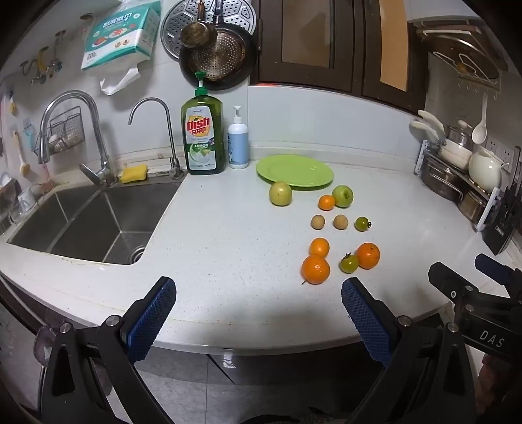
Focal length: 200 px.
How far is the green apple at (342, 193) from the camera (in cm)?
44.3
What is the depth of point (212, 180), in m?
0.526
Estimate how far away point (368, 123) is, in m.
0.576
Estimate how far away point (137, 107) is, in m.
0.388
